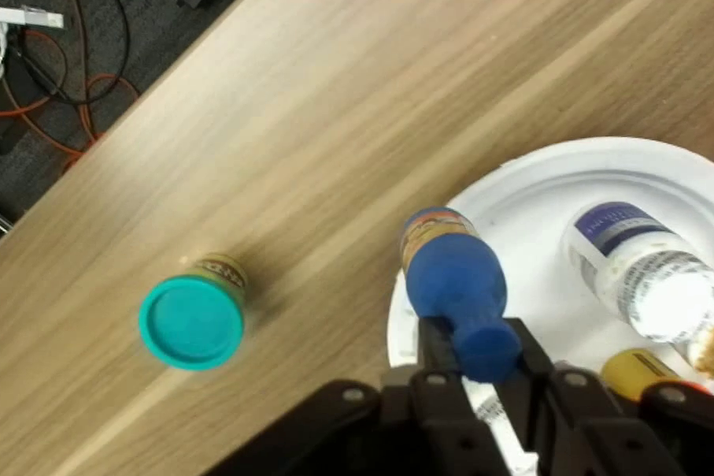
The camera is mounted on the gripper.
Hooking the teal lid and towing it rightward across the picture would take it which way, toward the centre or away from the centre? Toward the centre.
To line the teal lid up vertically with the white bottle at (644, 273) in the picture, must the teal lid slide to the right? Yes.
